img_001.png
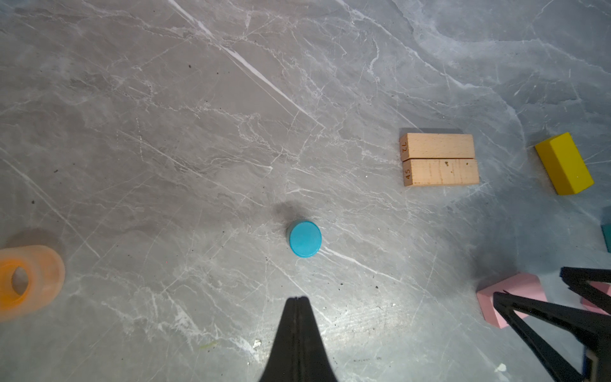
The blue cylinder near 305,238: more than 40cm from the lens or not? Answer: nope
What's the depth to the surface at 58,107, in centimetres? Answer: Depth: 20.1cm.
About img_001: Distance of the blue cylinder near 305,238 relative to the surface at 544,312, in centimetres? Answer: Around 18.2cm, point to point.
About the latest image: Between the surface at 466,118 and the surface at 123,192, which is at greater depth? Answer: The surface at 466,118.
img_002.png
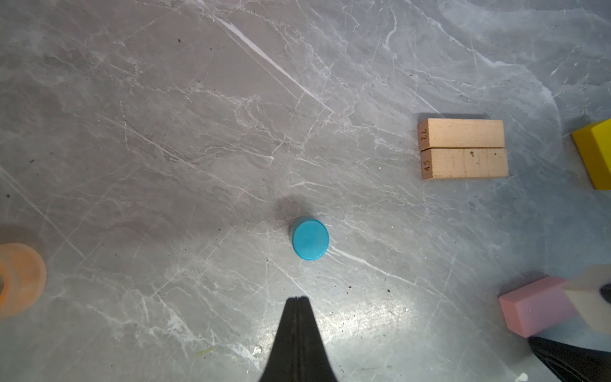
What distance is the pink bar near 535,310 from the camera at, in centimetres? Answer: Roughly 19.0cm from the viewpoint.
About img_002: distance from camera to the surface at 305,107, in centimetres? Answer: 19.8cm from the camera.
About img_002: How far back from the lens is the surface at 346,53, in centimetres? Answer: 20.5cm, roughly.
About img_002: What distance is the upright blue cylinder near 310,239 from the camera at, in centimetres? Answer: Roughly 16.0cm from the viewpoint.
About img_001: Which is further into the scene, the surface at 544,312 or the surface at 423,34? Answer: The surface at 423,34 is more distant.
